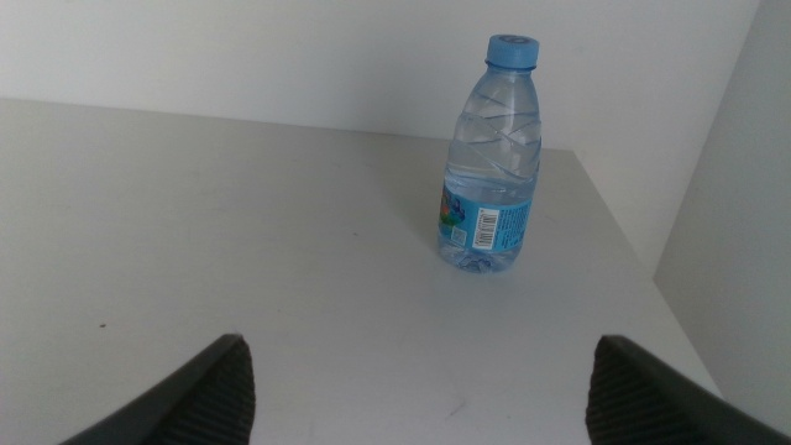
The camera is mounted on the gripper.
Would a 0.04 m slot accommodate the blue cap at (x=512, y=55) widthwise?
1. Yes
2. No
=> 1
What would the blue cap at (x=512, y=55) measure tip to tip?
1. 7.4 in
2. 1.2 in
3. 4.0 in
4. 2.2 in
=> 2
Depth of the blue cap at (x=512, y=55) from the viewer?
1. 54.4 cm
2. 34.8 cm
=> 2
